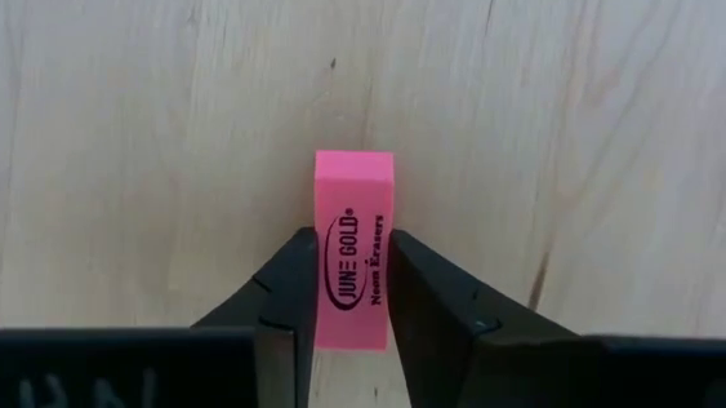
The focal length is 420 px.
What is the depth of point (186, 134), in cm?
10.2
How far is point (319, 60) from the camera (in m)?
0.10
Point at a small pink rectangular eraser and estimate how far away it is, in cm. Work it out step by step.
Location: (355, 240)
Opposite edges: (354, 151), (354, 349)
Size in pixels = 349 - 151 = 198 px
Physical size ~ 4.6 cm
Depth = focal length * physical size / size in pixels = 420 * 4.6 / 198 = 9.8 cm
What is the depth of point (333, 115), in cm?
10.1
